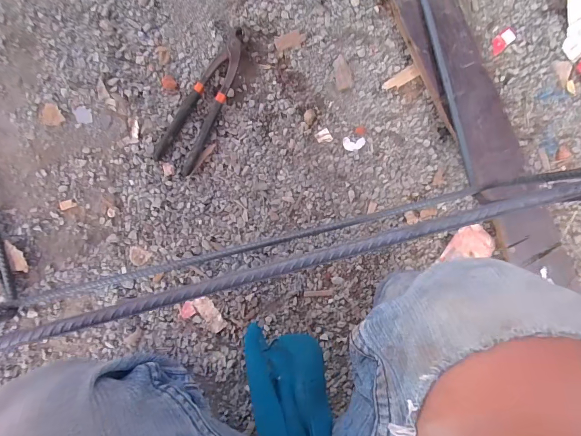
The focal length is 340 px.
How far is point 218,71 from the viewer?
0.51 metres

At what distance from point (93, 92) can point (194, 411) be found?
1.526ft

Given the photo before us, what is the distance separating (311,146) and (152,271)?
11.84 inches

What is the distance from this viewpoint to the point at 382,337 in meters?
0.20

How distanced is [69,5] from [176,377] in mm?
536

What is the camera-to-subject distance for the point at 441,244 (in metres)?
0.55

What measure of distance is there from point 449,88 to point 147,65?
44.0cm

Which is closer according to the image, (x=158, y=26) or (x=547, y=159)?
(x=158, y=26)

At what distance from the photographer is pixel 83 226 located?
1.634ft

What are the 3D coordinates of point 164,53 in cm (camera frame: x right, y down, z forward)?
(-18.3, -24.0, 50.2)

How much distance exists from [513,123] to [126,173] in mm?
608

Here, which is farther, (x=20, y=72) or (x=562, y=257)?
(x=562, y=257)

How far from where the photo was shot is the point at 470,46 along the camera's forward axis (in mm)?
509

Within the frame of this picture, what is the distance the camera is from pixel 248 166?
513 mm

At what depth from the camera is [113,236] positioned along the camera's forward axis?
49.9 cm

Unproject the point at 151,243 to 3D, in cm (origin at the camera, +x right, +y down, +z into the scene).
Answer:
(-20.2, 3.7, 50.3)

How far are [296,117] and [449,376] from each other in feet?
1.42

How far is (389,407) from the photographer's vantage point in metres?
0.19

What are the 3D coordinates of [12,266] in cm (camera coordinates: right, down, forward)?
(-38.2, 6.7, 47.4)

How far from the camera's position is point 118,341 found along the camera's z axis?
1.631 feet

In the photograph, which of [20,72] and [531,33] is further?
[531,33]
